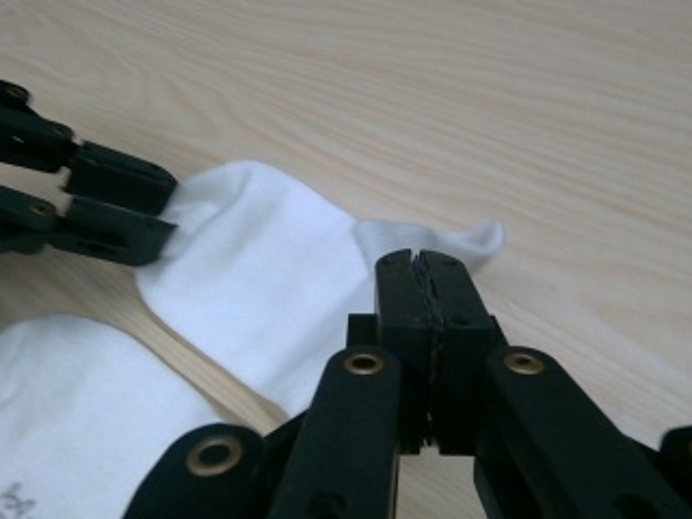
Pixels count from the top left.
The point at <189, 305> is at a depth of 19.2 cm.
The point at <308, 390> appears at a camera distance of 16.4 cm.
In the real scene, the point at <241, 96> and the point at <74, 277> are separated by 13.2 cm, point to point.
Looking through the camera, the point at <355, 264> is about 19.1 cm away.
